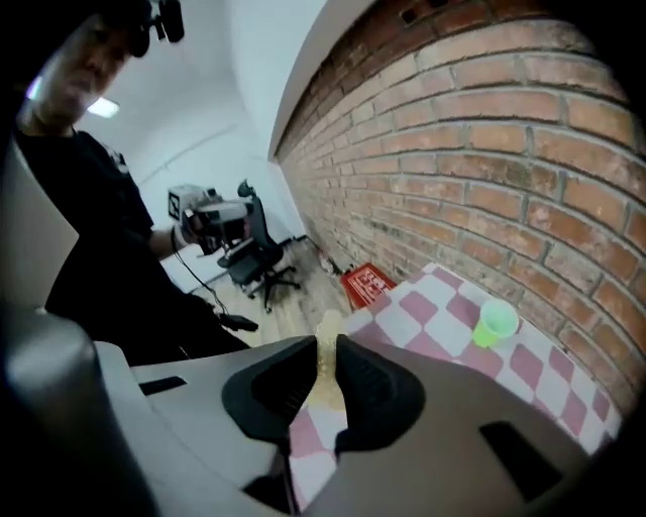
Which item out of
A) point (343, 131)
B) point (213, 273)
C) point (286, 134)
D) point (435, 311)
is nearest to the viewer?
point (435, 311)

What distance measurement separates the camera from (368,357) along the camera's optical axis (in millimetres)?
73

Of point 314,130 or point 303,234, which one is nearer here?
point 314,130

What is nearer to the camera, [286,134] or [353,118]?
[353,118]

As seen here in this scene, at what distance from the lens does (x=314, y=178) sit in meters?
1.032

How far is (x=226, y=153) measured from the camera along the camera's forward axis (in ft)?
5.585

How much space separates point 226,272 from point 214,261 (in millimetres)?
332

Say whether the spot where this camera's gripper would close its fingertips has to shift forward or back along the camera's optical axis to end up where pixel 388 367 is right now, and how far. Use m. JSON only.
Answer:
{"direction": "back", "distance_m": 0.045}

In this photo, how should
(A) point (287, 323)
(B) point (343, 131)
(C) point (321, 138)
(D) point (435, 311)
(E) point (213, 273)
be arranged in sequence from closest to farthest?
(D) point (435, 311)
(B) point (343, 131)
(C) point (321, 138)
(A) point (287, 323)
(E) point (213, 273)

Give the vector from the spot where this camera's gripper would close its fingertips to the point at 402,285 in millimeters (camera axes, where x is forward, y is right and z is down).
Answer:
(279, 211, 14)

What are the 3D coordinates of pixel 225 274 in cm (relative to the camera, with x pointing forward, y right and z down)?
(270.5, -199.8, 27.4)

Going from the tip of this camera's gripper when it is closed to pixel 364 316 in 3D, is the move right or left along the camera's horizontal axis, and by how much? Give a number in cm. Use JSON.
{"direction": "right", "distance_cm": 9.9}

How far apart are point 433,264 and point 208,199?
0.599m

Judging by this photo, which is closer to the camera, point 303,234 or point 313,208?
point 313,208

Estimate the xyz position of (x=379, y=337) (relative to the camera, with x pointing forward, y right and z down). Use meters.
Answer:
(0.297, 0.112, 0.165)

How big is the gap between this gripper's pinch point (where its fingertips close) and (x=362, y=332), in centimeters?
25.3

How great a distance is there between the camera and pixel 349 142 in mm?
505

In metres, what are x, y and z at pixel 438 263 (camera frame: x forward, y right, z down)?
(0.402, 0.339, 0.008)

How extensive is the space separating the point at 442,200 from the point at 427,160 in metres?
0.104

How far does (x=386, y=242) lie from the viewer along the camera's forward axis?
0.623 m

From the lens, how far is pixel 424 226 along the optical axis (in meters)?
0.397

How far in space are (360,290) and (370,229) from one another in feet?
0.953

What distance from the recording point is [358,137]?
447 millimetres

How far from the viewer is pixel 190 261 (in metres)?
2.258

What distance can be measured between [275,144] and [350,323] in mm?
1706

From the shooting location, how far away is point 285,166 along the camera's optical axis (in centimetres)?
174.2

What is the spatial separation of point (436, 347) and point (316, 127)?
0.985 m
